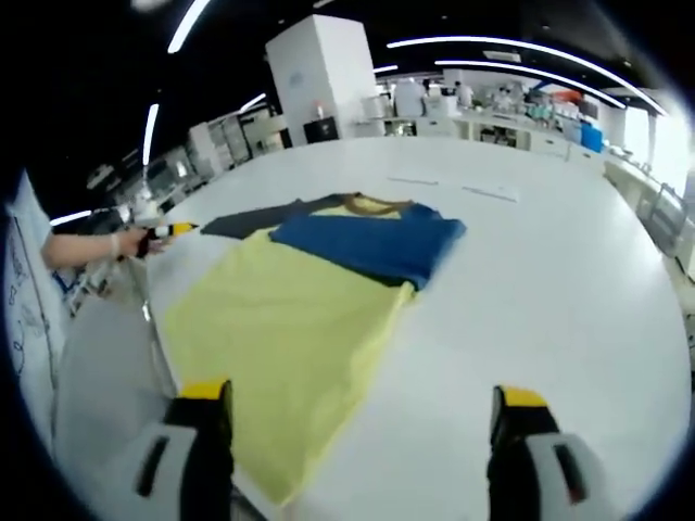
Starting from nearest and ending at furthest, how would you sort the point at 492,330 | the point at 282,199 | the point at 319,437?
the point at 319,437 < the point at 492,330 < the point at 282,199

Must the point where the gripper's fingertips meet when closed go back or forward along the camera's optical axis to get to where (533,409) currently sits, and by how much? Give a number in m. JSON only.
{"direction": "back", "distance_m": 0.067}

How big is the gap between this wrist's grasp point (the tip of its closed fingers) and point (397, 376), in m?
0.06

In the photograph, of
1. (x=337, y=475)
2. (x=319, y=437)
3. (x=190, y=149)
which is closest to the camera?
(x=337, y=475)

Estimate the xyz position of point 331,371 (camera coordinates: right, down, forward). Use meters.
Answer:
(-0.024, 0.081, 0.189)

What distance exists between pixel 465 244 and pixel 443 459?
0.26 m

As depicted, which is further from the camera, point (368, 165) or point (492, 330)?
point (368, 165)

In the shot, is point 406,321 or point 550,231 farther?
point 550,231

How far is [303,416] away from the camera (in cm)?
16.4

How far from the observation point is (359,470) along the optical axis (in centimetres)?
12.6

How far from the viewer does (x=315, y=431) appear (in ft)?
0.50

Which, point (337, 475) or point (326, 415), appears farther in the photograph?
point (326, 415)

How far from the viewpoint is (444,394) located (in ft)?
0.52

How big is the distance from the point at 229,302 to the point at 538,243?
0.46 meters

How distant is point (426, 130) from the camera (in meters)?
1.90

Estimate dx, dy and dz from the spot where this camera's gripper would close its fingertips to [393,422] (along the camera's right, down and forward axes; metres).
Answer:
(0.016, 0.056, 0.024)

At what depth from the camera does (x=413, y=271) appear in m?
0.25

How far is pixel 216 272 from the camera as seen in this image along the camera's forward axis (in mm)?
355

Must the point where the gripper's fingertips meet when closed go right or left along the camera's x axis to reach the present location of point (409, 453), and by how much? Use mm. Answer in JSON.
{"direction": "right", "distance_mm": 26}

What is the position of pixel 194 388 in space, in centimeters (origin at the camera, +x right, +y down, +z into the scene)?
(-7.3, 4.8, 7.4)

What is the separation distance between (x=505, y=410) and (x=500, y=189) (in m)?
0.48

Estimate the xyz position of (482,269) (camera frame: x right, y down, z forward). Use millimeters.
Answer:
(149, -12, 246)

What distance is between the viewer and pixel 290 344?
0.22 m

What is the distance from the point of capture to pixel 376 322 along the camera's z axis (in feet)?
0.70

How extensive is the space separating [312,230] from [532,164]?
720 millimetres

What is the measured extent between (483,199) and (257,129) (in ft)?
21.33

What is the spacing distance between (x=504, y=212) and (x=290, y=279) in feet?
1.21
